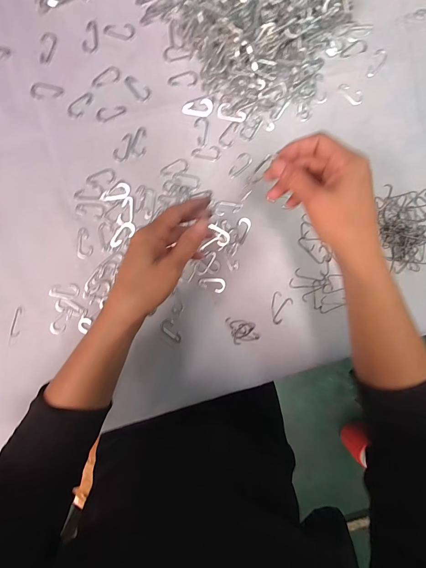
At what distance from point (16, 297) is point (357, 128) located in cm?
51.0

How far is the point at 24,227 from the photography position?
14.80 inches

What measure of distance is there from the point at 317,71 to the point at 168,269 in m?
0.345

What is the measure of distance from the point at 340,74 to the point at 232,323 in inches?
14.40

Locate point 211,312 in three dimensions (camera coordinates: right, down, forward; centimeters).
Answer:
(-0.2, 4.0, 40.6)

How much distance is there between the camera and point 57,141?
1.229ft

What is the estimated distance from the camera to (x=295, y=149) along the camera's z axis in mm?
262

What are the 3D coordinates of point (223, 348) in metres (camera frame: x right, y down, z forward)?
(0.014, 0.090, 0.408)

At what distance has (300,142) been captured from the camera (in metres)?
0.259

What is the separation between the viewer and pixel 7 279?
382mm

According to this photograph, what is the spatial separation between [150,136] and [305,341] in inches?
13.62

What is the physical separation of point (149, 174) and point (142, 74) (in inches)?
4.88

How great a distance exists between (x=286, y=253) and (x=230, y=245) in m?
0.079

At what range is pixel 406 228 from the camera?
0.411 metres

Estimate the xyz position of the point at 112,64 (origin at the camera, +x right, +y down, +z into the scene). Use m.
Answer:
(-0.127, -0.278, 0.372)

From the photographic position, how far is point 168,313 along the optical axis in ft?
1.308

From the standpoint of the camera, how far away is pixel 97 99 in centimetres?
37.6

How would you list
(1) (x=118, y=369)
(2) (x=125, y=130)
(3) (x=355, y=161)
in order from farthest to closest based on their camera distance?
(2) (x=125, y=130)
(1) (x=118, y=369)
(3) (x=355, y=161)

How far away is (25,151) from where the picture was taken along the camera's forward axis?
1.211 feet

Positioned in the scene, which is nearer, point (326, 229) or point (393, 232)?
point (326, 229)

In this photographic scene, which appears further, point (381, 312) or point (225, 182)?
point (225, 182)

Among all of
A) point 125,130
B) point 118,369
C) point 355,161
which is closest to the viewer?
point 355,161

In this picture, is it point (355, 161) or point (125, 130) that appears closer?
point (355, 161)
